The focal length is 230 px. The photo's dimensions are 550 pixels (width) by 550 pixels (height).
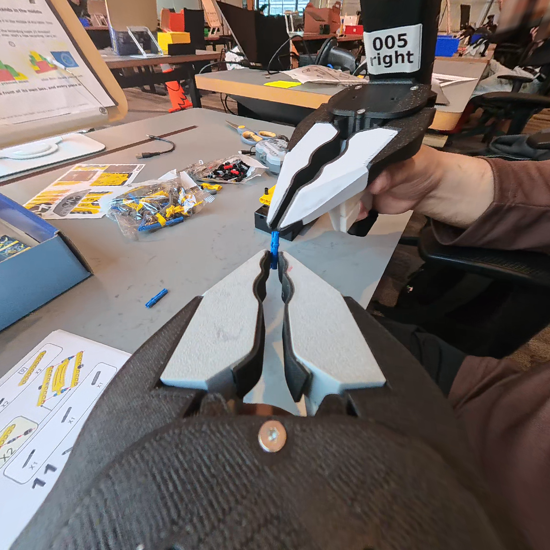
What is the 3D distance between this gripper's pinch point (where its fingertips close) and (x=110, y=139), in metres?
0.628

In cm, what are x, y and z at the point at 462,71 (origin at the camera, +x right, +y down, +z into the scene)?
(71.7, -77.8, 88.3)

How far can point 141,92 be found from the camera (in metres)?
4.042

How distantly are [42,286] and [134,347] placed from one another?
10.9cm

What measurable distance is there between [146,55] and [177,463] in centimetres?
222.3

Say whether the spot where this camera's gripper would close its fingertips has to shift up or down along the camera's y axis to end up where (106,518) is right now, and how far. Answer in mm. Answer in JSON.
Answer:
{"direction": "down", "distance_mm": 57}

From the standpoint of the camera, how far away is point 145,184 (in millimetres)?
337

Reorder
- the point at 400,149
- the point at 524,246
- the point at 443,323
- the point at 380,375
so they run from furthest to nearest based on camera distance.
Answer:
the point at 443,323
the point at 524,246
the point at 400,149
the point at 380,375

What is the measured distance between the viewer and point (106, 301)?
0.741 feet

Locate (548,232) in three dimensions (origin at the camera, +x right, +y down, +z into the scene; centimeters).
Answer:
(27.9, -4.4, 23.5)

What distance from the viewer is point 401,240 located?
1.159 m

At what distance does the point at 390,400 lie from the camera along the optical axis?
60 mm

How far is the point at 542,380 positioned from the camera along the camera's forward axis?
0.186 m

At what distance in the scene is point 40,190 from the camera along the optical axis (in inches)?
14.71

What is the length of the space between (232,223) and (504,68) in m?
3.020

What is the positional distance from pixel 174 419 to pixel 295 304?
0.175 feet

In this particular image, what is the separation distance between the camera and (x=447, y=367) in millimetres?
271

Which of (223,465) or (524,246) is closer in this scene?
(223,465)

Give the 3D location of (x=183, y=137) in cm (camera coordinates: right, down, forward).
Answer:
(-22.5, -34.0, 56.9)

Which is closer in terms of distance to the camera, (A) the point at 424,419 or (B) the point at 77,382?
(A) the point at 424,419

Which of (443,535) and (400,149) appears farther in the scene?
(400,149)

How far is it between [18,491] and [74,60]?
24.55 inches

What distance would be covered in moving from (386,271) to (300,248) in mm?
1085

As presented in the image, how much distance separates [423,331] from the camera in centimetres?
33.7

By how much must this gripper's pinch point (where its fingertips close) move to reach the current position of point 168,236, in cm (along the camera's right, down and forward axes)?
(-13.6, -3.4, 14.5)

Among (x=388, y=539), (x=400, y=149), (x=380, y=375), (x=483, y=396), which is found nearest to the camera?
(x=388, y=539)

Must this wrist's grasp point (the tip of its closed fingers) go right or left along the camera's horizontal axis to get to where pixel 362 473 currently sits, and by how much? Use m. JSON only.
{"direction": "right", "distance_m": 0.017}
